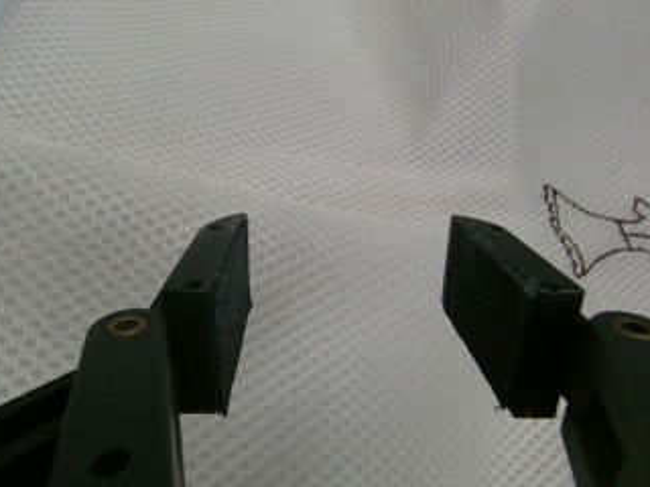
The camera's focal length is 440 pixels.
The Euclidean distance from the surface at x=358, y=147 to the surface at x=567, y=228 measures 12.5 centimetres.
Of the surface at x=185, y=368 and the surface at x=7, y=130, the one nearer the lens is the surface at x=185, y=368.
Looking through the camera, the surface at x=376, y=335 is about 17.4 centimetres away.
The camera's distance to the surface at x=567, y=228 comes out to 24.5 centimetres.
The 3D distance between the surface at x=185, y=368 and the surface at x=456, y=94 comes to 22.7 centimetres.
